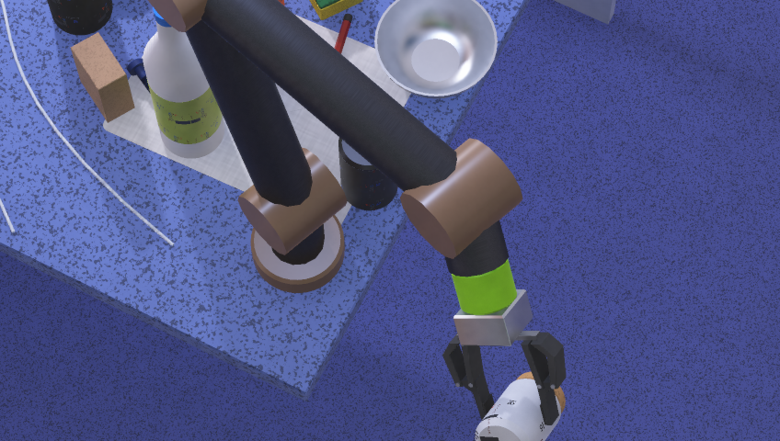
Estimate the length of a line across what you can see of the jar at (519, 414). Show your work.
Physical span ≈ 6.1 cm
Edges: (499, 399), (547, 435)
Span in pixels = √((547 − 499)² + (435 − 399)²) = 60 px
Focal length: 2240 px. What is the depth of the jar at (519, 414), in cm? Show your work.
Distance = focal length × physical span ÷ span in pixels = 2240 × 6.1 ÷ 60 = 227.7 cm
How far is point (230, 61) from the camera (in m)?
2.204
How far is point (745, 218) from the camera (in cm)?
323.7
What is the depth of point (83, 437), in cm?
311.5
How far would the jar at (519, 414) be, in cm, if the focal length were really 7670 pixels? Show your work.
Distance = focal length × physical span ÷ span in pixels = 7670 × 6.1 ÷ 60 = 779.8 cm
